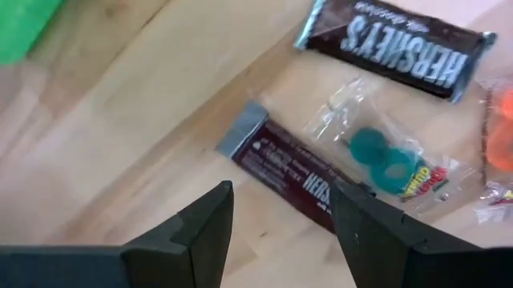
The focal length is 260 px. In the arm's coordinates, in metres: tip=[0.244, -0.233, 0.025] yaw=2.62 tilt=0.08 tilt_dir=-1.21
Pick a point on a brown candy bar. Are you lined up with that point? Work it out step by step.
Brown candy bar: at (399, 43)
Where the gripper would land: (281, 171)
Error right in the picture ≈ 0.048 m
Error up in the picture ≈ 0.060 m
Picture right, in the arm's axes = (cos(yaw), sin(yaw)) = (cos(2.62), sin(2.62)) = (-0.867, 0.498)
Picture up, in the arm's axes = (-sin(yaw), cos(yaw)) = (-0.498, -0.867)
Move = error right × picture right + error up × picture up = 0.048 × (-0.867, 0.498) + 0.060 × (-0.498, -0.867) = (-0.071, -0.028) m
Goal = tip + move = (0.244, -0.233) + (-0.071, -0.028) = (0.173, -0.261) m
Length of the move = √((-0.071)² + (-0.028)²) = 0.076 m
Lined up (within 0.02 m)? 0.076 ≥ 0.02, so no
